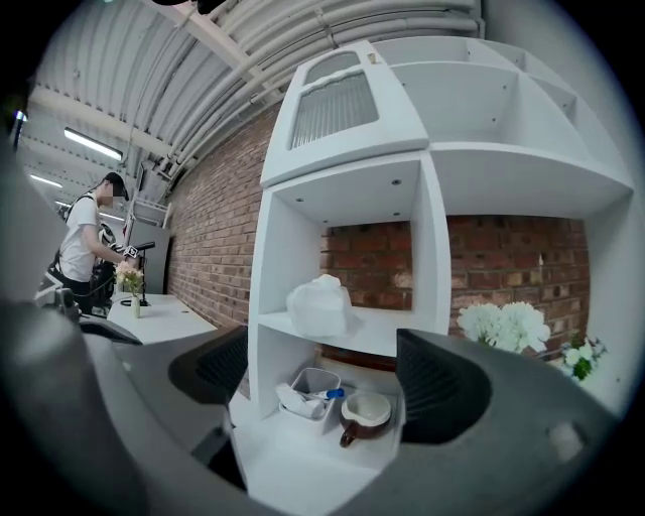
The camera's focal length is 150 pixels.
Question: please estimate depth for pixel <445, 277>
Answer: About 13.3cm.

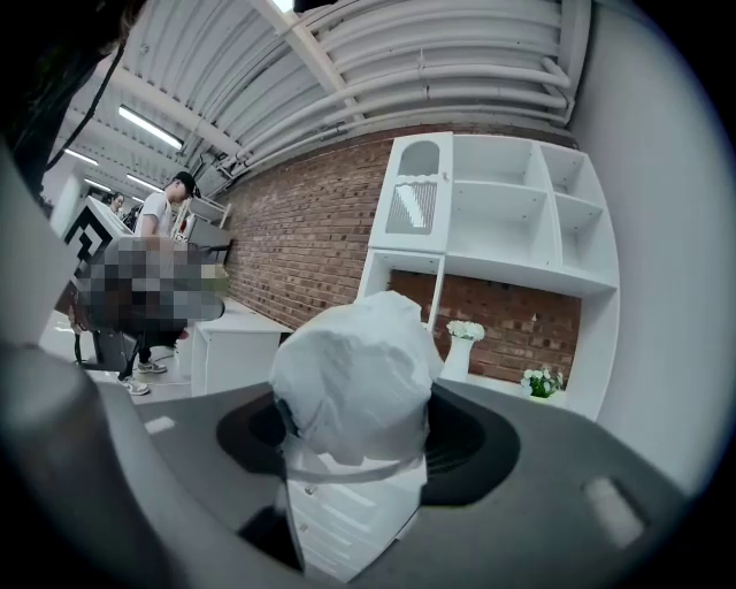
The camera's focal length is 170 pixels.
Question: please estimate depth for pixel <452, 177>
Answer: About 56.6cm.

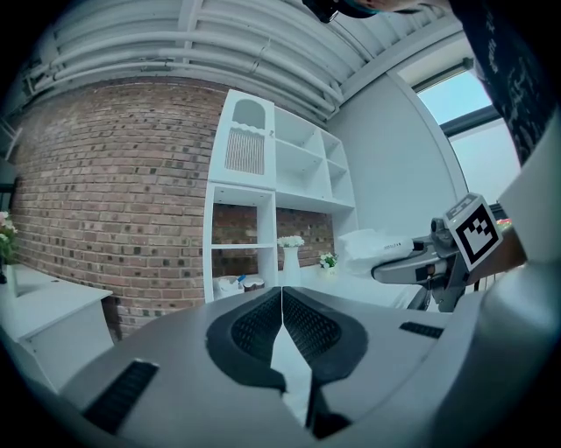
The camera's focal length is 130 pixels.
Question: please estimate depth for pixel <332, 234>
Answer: About 121.7cm.

